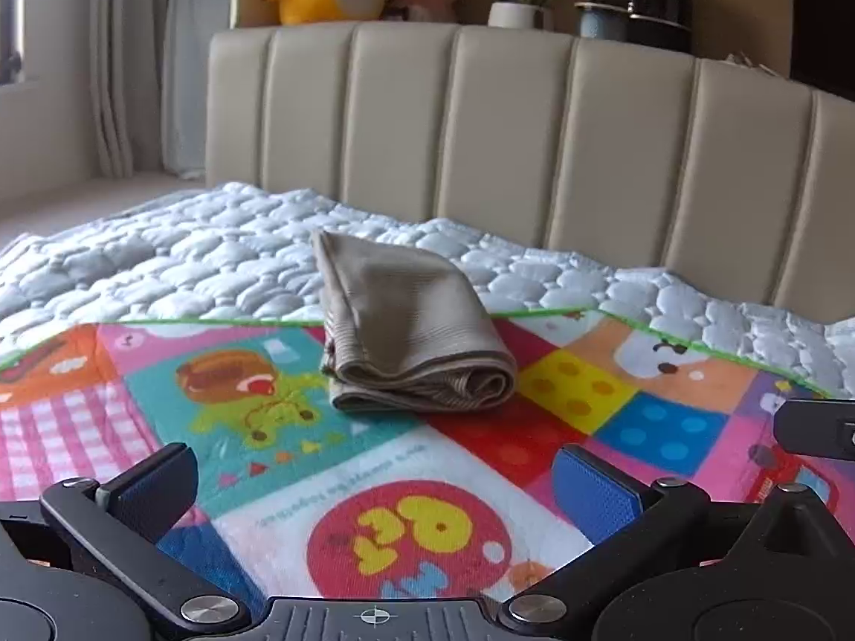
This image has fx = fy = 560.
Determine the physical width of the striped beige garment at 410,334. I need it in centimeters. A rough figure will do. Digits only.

15

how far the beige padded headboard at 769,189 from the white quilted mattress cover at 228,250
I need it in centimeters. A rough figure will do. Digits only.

79

